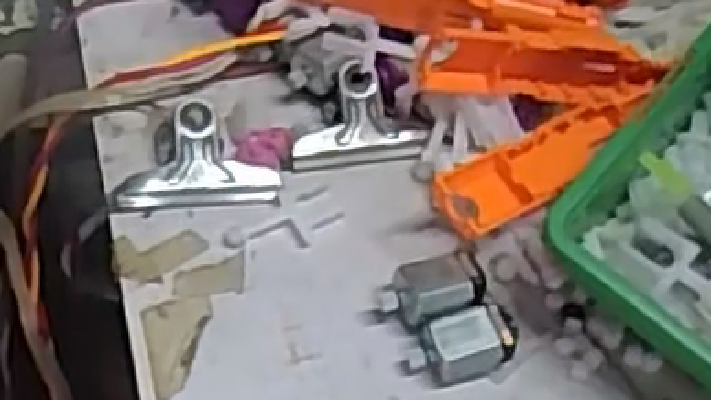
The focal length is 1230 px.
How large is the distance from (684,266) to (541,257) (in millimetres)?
52

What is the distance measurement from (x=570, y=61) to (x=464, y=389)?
0.399ft

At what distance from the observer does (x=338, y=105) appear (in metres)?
0.433

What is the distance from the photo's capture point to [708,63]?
408 mm

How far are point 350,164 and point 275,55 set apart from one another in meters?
0.050

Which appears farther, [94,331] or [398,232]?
[94,331]

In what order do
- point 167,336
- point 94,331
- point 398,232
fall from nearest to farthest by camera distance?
1. point 167,336
2. point 398,232
3. point 94,331

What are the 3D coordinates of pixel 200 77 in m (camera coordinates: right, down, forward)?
(-0.055, -0.043, 0.432)

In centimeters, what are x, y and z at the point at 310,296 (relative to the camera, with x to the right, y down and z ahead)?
(-1.5, 3.1, 39.5)

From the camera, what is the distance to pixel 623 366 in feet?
1.295

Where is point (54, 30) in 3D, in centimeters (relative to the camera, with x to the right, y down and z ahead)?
(-11.6, -6.5, 46.6)

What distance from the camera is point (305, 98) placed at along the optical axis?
1.434 ft

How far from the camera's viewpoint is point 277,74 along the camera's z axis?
1.455 ft

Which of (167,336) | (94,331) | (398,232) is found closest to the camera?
(167,336)

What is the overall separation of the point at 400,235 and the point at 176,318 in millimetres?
82

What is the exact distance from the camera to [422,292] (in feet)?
1.270

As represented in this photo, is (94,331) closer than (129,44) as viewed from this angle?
No

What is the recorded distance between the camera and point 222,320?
38.5 centimetres

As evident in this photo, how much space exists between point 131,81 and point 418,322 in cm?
13.0

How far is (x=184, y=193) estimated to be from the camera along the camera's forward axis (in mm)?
407

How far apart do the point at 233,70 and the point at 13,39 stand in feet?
0.301

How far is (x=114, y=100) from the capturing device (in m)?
0.422

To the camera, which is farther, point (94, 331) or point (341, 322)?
point (94, 331)
